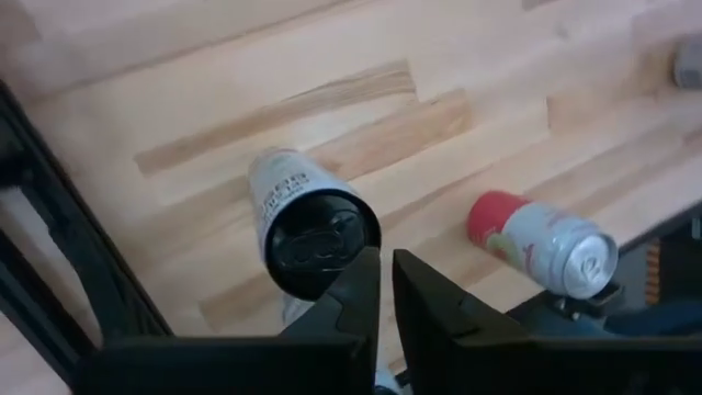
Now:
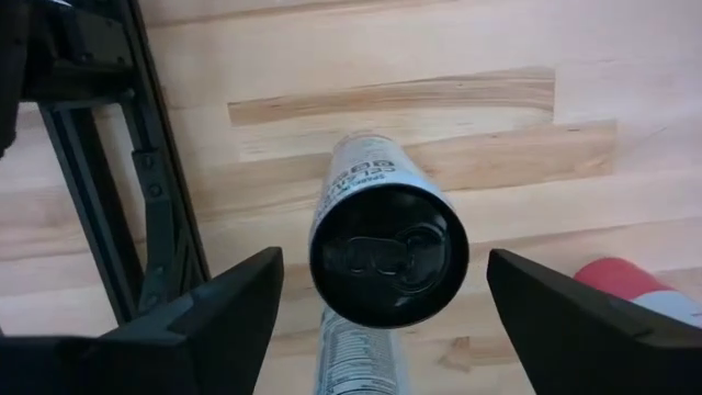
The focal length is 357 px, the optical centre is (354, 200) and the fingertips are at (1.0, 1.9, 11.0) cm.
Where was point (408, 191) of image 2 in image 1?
[323, 193]
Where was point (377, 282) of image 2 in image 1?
[320, 265]
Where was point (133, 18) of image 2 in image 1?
[8, 103]
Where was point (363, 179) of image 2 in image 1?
[288, 194]
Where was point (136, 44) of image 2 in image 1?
[19, 127]
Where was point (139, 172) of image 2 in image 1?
[63, 247]
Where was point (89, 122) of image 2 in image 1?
out of view
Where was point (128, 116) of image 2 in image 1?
[32, 197]
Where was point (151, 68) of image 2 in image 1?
[42, 143]
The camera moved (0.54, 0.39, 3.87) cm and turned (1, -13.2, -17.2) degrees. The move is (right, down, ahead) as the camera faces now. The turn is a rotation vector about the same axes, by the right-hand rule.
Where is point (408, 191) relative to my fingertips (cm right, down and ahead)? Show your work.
Match in image 1: (323, 193)
Lens distortion: small
With the camera's turn undone = (323, 193) rotated by (-1, 13.2, 17.2) degrees = (407, 203)
Disparity in y = 203 - 191 = 12 px
Pixels from centre = 203 - 200 = 3 px
Depth = (focal length * move down - pixels from centre * move ahead) / disparity = (357 * 0.39 - 3 * 3.87) / 12 = (139.23 - 11.61) / 12 = 127.62 / 12 = 10.6 cm
Right of the camera = (x - centre x) * depth / focal length = (408 - 354) * 10.6 / 357 = 1.6 cm
Down from the camera = (y - centre y) * depth / focal length = (191 - 200) * 10.6 / 357 = -0.3 cm
Offset = (right, down, depth) - fingertips = (1.6, -0.3, 10.6) - (1.0, 1.9, 11.0) = (0.6, -2.2, -0.4) cm
Between the fingers? no
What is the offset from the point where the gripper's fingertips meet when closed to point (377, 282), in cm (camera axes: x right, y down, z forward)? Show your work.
Match in image 1: (320, 265)
Lens distortion: small
With the camera's turn undone = (320, 265) rotated by (-1, 13.2, 17.2) degrees = (383, 271)
Disparity in y = 271 - 282 = -11 px
Pixels from centre = 271 - 200 = 71 px
Depth = (focal length * move down - pixels from centre * move ahead) / disparity = (357 * 0.39 - 71 * 3.87) / (-11) = (139.23 - 274.77) / (-11) = -135.54 / (-11) = 12.3 cm
Right of the camera = (x - centre x) * depth / focal length = (377 - 354) * 12.3 / 357 = 0.8 cm
Down from the camera = (y - centre y) * depth / focal length = (282 - 200) * 12.3 / 357 = 2.8 cm
Offset = (right, down, depth) - fingertips = (0.8, 2.8, 12.3) - (1.0, 1.9, 11.0) = (-0.2, 0.9, 1.3) cm
Between the fingers? maybe
